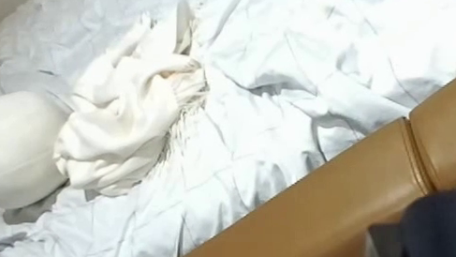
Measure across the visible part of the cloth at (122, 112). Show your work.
Actual span ~ 52.2 cm
Edges: (71, 185), (192, 15)
Span in the image = sqrt((192 - 71)**2 + (185 - 15)**2) = 209 px
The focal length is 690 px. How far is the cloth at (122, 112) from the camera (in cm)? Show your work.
Depth = focal length * actual span / span in the image = 690 * 52.2 / 209 = 172.3 cm
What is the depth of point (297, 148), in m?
1.285
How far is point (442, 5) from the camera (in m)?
1.146
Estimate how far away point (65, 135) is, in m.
1.732
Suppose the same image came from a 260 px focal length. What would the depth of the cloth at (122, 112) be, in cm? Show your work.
Depth = focal length * actual span / span in the image = 260 * 52.2 / 209 = 64.9 cm
